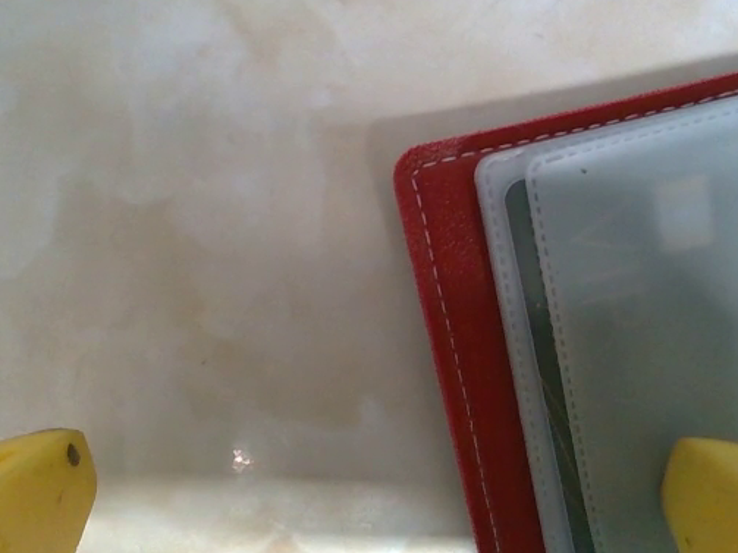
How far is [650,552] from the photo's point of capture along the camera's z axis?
99mm

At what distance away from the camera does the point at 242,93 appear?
9.6cm

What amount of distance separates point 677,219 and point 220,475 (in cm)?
8.9

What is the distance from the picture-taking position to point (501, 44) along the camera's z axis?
0.093 meters

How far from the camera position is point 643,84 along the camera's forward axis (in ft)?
0.304

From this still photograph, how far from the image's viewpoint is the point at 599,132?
8.6cm

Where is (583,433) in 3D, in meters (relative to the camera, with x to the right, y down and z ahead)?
(0.034, 0.025, 0.092)

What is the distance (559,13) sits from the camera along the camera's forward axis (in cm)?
9.2

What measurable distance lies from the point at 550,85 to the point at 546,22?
0.010m

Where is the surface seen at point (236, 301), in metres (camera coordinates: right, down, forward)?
(-0.023, 0.004, 0.103)

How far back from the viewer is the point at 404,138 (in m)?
0.096

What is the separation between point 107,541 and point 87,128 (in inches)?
3.05

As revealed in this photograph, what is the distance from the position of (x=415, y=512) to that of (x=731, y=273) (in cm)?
6.7

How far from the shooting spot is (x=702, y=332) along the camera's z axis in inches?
3.47

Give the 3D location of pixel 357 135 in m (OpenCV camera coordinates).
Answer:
(-0.002, -0.024, 0.097)

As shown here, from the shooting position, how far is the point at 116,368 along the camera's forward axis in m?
0.106

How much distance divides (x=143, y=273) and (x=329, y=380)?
3.8 centimetres

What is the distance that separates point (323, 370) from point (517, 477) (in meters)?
0.037
